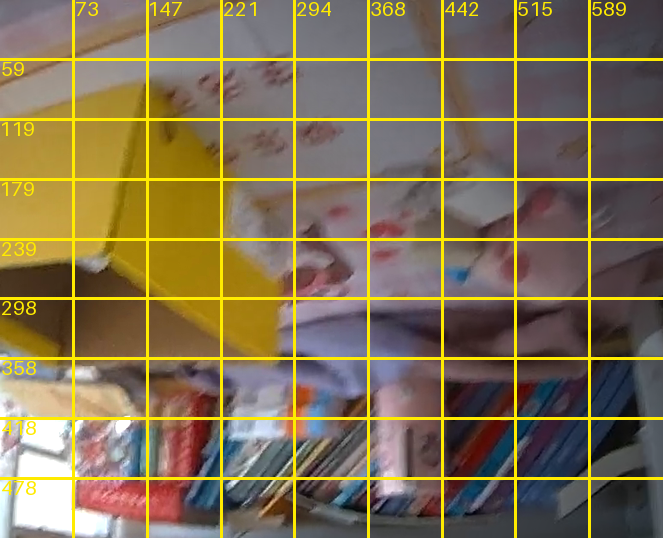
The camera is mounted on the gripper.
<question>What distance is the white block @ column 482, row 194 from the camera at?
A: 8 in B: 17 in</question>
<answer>B: 17 in</answer>
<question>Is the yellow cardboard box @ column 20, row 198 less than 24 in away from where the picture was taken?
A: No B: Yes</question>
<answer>B: Yes</answer>
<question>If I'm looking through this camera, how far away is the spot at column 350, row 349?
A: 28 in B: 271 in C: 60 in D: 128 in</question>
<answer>A: 28 in</answer>
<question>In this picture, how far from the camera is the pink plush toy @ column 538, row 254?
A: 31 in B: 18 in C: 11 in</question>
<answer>B: 18 in</answer>
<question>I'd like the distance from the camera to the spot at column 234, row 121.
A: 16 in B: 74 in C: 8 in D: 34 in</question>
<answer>A: 16 in</answer>
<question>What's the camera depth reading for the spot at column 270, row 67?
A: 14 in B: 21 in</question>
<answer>A: 14 in</answer>
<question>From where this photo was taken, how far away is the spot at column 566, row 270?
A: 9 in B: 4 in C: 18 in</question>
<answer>C: 18 in</answer>
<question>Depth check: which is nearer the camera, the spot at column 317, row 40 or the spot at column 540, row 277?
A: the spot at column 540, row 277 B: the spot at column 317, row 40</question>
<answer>B: the spot at column 317, row 40</answer>
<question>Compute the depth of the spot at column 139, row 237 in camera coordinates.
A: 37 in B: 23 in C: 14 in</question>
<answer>C: 14 in</answer>
